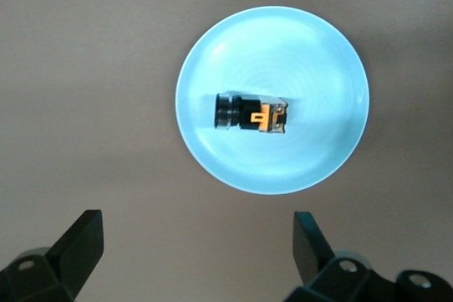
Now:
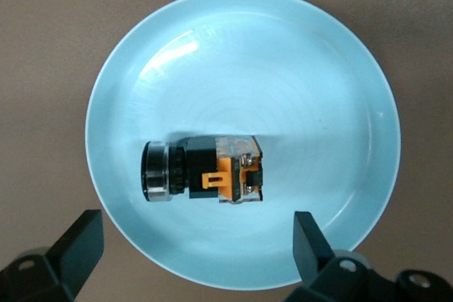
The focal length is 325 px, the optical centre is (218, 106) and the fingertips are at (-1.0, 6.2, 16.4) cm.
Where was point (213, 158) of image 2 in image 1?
[259, 104]
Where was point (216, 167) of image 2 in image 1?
[260, 110]
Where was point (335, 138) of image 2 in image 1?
[330, 103]
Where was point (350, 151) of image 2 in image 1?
[338, 113]
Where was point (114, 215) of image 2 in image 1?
[188, 140]
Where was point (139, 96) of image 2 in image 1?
[211, 66]
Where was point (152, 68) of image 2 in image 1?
[221, 49]
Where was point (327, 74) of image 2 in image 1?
[329, 64]
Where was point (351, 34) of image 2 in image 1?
[347, 41]
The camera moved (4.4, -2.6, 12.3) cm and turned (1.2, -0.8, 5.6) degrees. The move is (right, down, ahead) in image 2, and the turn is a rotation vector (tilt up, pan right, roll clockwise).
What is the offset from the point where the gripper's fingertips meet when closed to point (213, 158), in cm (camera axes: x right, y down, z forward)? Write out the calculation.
Match in image 1: (259, 104)
Lens distortion: small
Corrected for the turn = (259, 104) rotated by (-1.2, 0.8, -5.6) degrees = (264, 107)
Shift in x = 264 - 213 = 51 px
Pixels from centre = 264 - 218 = 46 px
Depth = (focal length * move right - pixels from centre * move ahead) / shift = (325 * 4.4 - 46 * 12.3) / 51 = (1430 - 565.8) / 51 = 864.2 / 51 = 16.9 cm
Right of the camera = (x - centre x) * depth / focal length = (213 - 218) * 16.9 / 325 = -0.3 cm
Down from the camera = (y - centre y) * depth / focal length = (158 - 106) * 16.9 / 325 = 2.7 cm
Offset = (right, down, depth) - fingertips = (-0.3, 2.7, 16.9) - (-1.0, 6.2, 16.4) = (0.7, -3.5, 0.5) cm
Between the fingers? no
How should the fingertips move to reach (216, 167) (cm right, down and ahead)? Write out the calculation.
Match in image 1: (260, 110)
Lens distortion: small
Corrected for the turn = (260, 110) rotated by (-1.2, 0.8, -5.6) degrees = (265, 112)
Shift in y = 112 - 167 = -55 px
Pixels from centre = 112 - 106 = 6 px
Depth = (focal length * move down - pixels from centre * move ahead) / shift = (325 * (-2.6) - 6 * 12.3) / (-55) = (-845 - 73.8) / (-55) = -918.8 / (-55) = 16.7 cm
Right of the camera = (x - centre x) * depth / focal length = (216 - 218) * 16.7 / 325 = -0.1 cm
Down from the camera = (y - centre y) * depth / focal length = (167 - 106) * 16.7 / 325 = 3.1 cm
Offset = (right, down, depth) - fingertips = (-0.1, 3.1, 16.7) - (-1.0, 6.2, 16.4) = (0.9, -3.1, 0.3) cm
Between the fingers? no
